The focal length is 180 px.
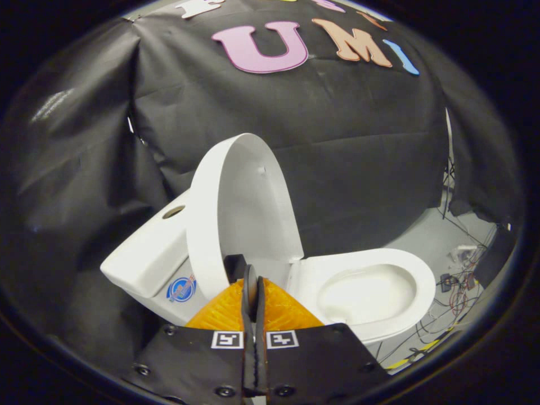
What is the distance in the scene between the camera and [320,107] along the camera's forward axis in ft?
1.724

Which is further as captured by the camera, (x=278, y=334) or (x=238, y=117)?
(x=238, y=117)

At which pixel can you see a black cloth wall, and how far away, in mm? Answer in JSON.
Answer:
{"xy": [343, 146], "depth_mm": 591}

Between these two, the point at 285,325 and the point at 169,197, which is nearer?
the point at 285,325

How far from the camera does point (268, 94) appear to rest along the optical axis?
0.497 m

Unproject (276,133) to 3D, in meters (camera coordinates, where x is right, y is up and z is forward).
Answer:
(0.024, 0.256, 0.560)

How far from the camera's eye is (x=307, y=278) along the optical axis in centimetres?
42.0

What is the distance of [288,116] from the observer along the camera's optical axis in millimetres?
535

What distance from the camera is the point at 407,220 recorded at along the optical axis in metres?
0.782

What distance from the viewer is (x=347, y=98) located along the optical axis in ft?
1.673

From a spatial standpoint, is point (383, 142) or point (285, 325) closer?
point (285, 325)

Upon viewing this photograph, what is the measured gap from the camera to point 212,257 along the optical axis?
11.5cm

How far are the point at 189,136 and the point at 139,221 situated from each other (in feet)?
1.139

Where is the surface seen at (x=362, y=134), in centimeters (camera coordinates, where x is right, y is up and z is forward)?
(34.1, 28.8, 57.3)

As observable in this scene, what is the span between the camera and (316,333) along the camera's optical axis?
0.060 metres

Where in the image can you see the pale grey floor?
[427,239]

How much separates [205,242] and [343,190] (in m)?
0.644

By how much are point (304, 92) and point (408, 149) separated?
524mm

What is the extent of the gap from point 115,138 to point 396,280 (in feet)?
2.856
